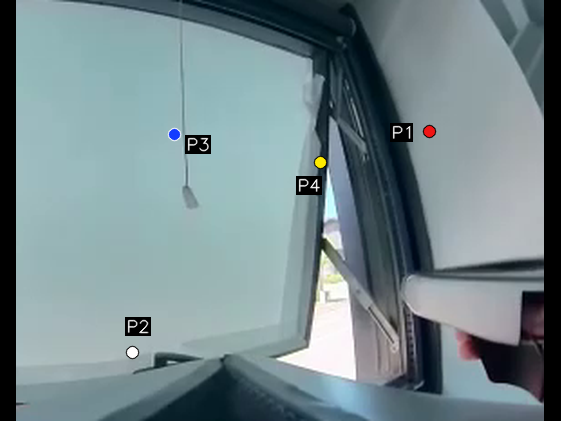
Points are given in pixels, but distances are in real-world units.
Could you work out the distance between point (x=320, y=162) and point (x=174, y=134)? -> 13.8 inches.
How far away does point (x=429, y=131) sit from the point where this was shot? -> 20.9 inches.
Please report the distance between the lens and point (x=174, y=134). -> 19.3 inches.
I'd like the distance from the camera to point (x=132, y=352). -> 18.5 inches.
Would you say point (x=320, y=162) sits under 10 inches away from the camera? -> No.
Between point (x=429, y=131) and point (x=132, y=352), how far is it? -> 29.7 inches.
